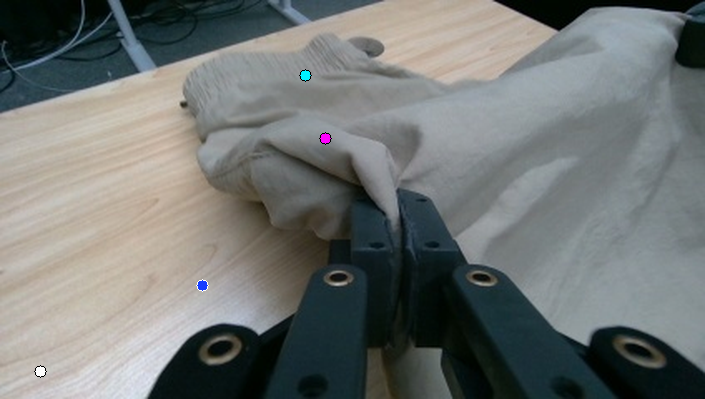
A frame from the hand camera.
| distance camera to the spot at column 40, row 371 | 0.196 m |
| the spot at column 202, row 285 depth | 0.233 m |
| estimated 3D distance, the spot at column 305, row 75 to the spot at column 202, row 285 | 0.181 m |
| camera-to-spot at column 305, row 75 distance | 0.299 m |
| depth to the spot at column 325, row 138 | 0.101 m |
